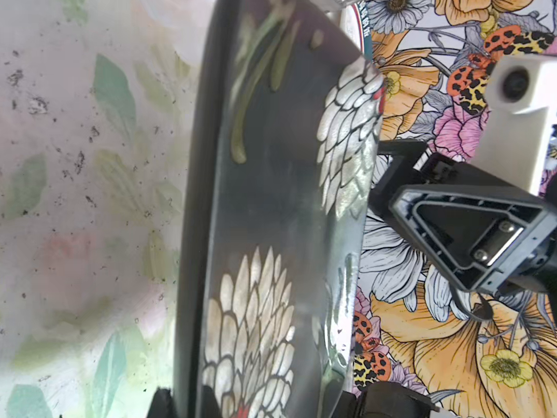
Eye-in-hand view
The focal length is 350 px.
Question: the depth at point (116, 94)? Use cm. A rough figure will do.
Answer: 21

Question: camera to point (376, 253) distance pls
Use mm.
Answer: 834

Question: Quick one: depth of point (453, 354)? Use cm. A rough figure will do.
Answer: 77

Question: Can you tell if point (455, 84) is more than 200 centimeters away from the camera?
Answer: No

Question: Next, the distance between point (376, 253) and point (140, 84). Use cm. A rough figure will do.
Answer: 70

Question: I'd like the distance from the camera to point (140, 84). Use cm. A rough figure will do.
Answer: 23

